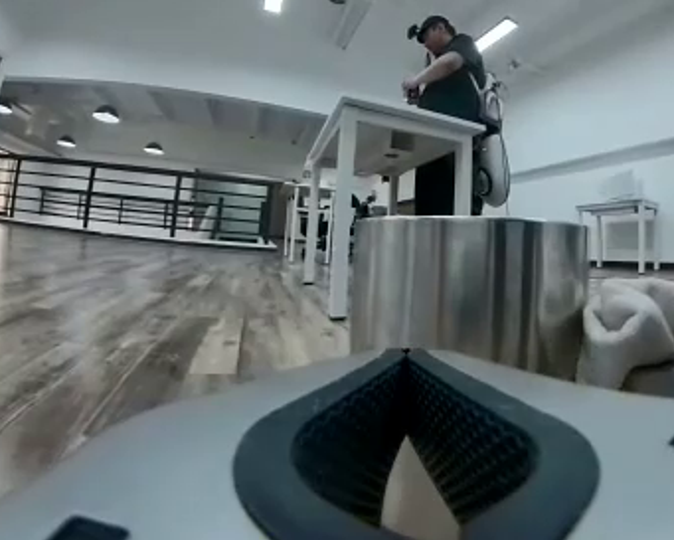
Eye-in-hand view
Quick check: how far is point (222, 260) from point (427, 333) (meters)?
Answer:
2.70 metres.
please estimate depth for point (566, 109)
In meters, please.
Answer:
2.99 metres.
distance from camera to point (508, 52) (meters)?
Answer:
3.24 metres.
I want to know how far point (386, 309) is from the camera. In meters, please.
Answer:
0.23 metres.
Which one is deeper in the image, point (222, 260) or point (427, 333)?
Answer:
Point (222, 260).
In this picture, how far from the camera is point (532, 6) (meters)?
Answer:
2.30 metres.
